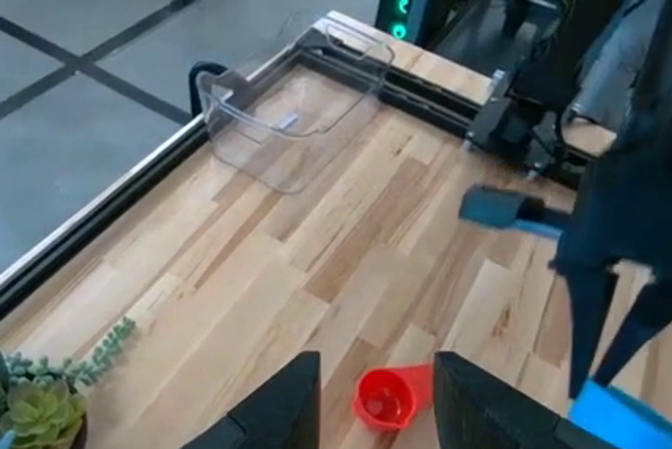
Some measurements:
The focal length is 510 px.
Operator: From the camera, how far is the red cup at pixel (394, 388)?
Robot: 51.8 cm from the camera.
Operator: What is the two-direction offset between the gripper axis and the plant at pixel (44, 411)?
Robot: To line the gripper up with the plant at pixel (44, 411) in its own frame, it should move 24.4 cm to the left and 17.5 cm down.
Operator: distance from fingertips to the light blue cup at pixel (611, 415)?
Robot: The light blue cup at pixel (611, 415) is 18.7 cm away.
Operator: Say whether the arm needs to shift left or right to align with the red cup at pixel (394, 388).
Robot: Right, no doubt.
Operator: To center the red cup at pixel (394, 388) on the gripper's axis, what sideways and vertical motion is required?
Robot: Aligning the claw with the red cup at pixel (394, 388) in the gripper frame takes 4.6 cm to the right and 21.7 cm down.
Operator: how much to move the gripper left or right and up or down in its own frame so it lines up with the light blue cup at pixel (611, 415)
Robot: The alignment correction needed for the light blue cup at pixel (611, 415) in the gripper's own frame is 12.2 cm to the right and 8.6 cm down.
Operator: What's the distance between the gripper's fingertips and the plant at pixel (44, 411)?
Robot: 38.9 cm away.
